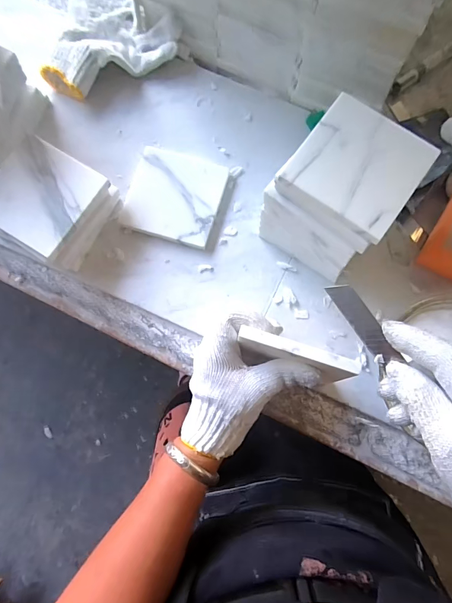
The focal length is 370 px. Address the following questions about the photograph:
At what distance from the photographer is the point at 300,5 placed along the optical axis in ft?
1.308

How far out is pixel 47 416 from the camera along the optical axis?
3.897ft

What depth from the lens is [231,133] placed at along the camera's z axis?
47.2 cm

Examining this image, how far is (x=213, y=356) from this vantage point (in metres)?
0.313

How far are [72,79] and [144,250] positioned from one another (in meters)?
0.217

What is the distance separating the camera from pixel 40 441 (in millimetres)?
1163

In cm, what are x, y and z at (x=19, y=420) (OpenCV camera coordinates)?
(-66.5, 38.7, 118.0)

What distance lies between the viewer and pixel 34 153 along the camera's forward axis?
401 millimetres

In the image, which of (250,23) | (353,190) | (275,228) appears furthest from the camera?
(250,23)

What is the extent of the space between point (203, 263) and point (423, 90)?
36.4 centimetres

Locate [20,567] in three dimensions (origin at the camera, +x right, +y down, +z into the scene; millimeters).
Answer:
(-621, 802, 1053)

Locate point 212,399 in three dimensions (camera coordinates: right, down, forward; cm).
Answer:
(-1.1, 8.5, 31.1)

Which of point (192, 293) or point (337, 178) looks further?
point (192, 293)

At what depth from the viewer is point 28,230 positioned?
14.93 inches

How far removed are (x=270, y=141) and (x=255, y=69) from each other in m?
0.091

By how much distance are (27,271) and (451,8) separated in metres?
0.642

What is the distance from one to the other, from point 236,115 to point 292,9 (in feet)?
0.368

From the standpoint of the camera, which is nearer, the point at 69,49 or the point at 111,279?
the point at 111,279

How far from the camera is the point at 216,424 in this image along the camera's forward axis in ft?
1.020

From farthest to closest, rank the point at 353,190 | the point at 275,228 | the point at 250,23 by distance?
the point at 250,23 → the point at 275,228 → the point at 353,190

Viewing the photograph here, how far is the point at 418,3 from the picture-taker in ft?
1.167

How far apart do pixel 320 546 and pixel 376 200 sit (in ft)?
0.951

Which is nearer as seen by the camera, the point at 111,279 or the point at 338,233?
the point at 338,233
